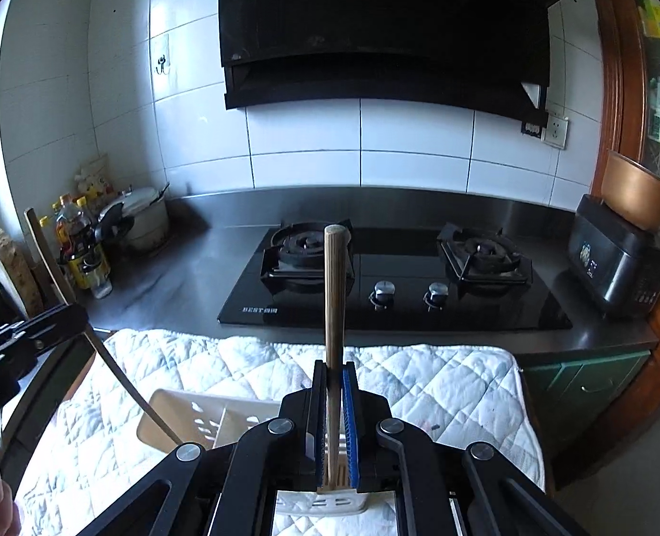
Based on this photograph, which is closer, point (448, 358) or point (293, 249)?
point (448, 358)

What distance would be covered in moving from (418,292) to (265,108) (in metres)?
0.653

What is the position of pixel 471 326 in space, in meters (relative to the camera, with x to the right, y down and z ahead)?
(0.266, 0.105, 0.496)

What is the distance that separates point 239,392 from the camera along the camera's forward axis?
37.0 cm

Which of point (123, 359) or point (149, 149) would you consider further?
point (149, 149)

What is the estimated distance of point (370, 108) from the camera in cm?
72.9

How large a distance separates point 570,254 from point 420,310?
496 millimetres

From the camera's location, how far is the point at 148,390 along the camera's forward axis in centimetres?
36.4

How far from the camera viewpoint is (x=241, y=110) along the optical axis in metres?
0.756

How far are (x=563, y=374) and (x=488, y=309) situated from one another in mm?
235

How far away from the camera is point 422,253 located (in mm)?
726

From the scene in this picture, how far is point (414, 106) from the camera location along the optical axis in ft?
2.329

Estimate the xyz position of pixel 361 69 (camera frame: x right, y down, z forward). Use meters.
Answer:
(0.079, -0.509, 0.622)

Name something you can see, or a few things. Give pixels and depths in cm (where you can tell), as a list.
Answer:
- white quilted cloth [450, 382]: 36.8 cm
- pot [140, 215]: 74.1 cm
- black gas hob [393, 277]
- black appliance [617, 267]
- white caddy [198, 420]: 22.3 cm

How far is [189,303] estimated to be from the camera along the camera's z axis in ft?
1.935

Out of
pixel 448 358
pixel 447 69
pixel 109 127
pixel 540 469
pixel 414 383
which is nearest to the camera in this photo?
pixel 540 469

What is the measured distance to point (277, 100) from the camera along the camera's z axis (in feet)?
2.225

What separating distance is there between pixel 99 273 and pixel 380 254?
2.486ft
